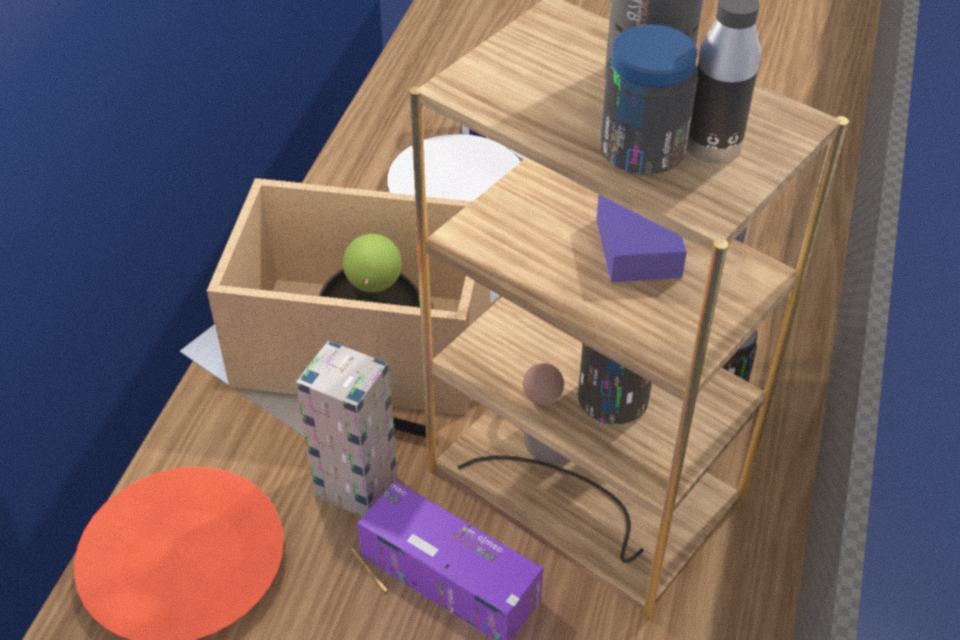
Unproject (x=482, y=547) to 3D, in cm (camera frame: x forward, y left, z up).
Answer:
(129.3, -0.3, -24.0)

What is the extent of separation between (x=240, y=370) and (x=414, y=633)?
406mm

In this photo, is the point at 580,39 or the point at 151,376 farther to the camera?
the point at 151,376

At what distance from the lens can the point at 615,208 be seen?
3.805 ft

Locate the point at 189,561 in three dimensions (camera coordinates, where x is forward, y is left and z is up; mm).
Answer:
(1354, 320, -266)

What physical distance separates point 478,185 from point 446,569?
0.686 m

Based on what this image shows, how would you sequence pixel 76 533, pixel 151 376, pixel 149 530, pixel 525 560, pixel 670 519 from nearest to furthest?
pixel 670 519 → pixel 525 560 → pixel 149 530 → pixel 76 533 → pixel 151 376

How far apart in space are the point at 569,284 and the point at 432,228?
0.436m

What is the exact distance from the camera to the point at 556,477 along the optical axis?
1423 mm

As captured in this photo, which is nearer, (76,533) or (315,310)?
(315,310)

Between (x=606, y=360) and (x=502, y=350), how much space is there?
0.171m

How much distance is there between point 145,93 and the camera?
193.0cm

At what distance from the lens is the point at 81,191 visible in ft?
5.934

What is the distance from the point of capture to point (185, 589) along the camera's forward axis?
1.330m

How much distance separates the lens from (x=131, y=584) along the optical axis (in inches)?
52.54

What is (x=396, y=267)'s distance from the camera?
1.498 metres

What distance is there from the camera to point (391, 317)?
4.567ft
